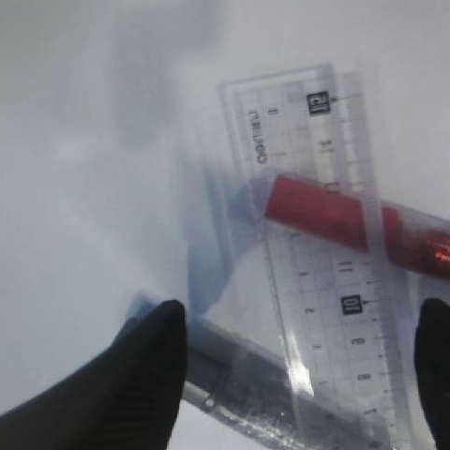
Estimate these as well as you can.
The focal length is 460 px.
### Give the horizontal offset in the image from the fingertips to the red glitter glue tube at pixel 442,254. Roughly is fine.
Approximately 4 centimetres right.

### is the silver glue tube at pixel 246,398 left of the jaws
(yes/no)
yes

